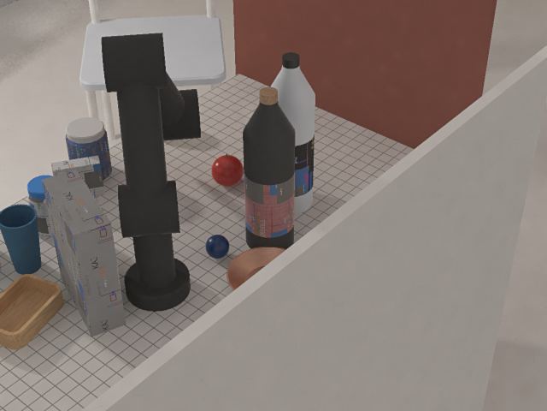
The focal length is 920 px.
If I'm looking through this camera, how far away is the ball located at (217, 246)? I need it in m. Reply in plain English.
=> The depth is 1.61 meters.
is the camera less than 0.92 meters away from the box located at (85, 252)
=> No.
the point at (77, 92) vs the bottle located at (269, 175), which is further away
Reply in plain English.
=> The point at (77, 92).
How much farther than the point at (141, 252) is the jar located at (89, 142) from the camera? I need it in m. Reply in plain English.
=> by 0.27 meters
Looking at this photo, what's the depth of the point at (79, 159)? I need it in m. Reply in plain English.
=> The point at (79, 159) sits about 1.75 meters away.
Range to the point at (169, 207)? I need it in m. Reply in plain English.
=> Roughly 1.43 meters from the viewpoint.
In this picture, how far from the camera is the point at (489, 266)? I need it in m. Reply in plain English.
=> 1.80 meters.
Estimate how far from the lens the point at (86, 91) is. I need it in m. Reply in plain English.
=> Its depth is about 2.74 meters.
